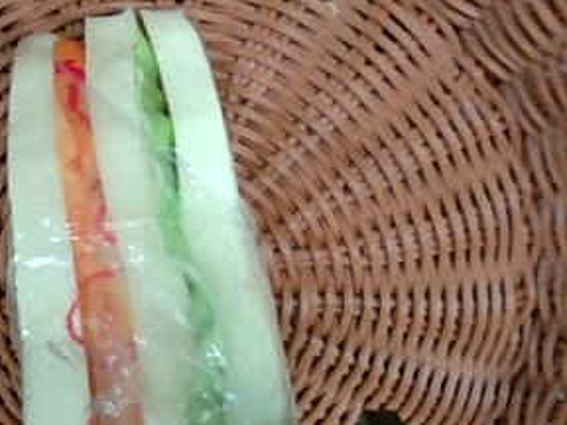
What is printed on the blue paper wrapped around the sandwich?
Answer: The wrapping is clear plastic, not blue paper.
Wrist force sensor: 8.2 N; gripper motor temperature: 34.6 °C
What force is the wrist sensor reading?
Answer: The wrist force sensor reads 8.2 N.
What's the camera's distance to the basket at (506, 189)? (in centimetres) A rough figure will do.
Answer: 23 centimetres
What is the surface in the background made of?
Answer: Brown woven wicker.
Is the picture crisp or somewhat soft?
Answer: Somewhat soft and low in detail.
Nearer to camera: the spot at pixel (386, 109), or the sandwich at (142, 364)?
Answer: the sandwich at (142, 364)
